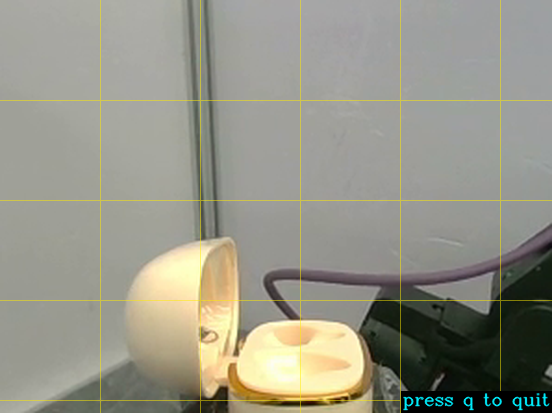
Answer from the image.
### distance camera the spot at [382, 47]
86.6cm.

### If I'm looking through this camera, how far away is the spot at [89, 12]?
86.9cm.

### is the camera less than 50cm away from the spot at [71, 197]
No.

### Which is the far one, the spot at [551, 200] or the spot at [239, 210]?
The spot at [239, 210] sits farther back.

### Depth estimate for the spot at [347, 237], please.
Looks like 94.7cm.

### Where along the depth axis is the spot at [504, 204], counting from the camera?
Estimated at 81.8cm.

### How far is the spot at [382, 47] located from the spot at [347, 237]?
24.1cm

